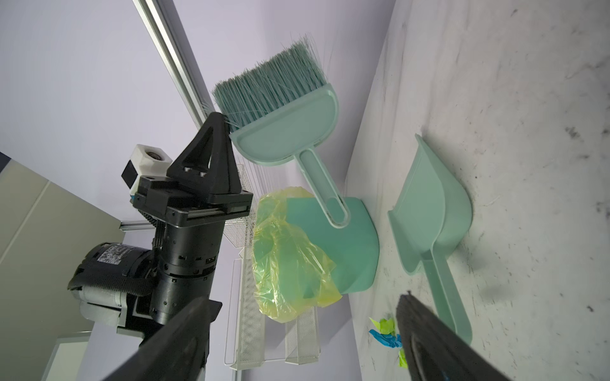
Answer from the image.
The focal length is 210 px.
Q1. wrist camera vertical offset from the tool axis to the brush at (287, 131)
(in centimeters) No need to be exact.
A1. up 3

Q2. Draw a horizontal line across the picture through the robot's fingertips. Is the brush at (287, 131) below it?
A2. no

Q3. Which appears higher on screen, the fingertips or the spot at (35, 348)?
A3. the fingertips

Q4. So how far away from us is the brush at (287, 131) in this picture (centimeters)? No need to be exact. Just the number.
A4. 22

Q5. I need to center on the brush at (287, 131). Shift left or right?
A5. left

